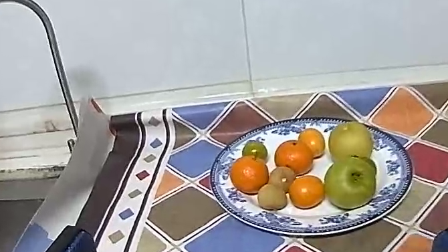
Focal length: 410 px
Considering the location of the plate at (x=292, y=221), what displacement along the camera's left/right, up/down and forward/back would the green apple at (x=352, y=176) need to reach it? (in millimeters) No need to be exact. -> left by 55 mm; down by 41 mm; back by 3 mm
Does the width of the green apple exceed 70 mm? Reply YES or NO. -> NO
